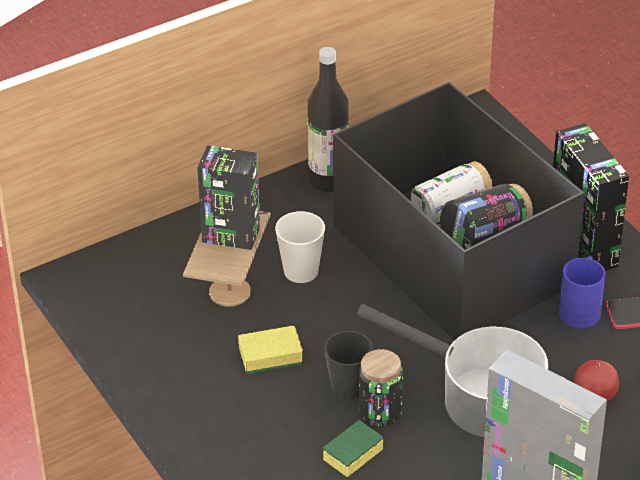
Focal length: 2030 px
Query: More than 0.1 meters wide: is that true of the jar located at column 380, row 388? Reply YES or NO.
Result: NO
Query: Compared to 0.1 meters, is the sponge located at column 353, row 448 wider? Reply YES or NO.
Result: NO
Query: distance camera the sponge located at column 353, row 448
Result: 3.31 meters
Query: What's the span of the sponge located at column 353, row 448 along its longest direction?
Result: 0.09 meters
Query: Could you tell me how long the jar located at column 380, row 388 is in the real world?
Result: 0.13 meters
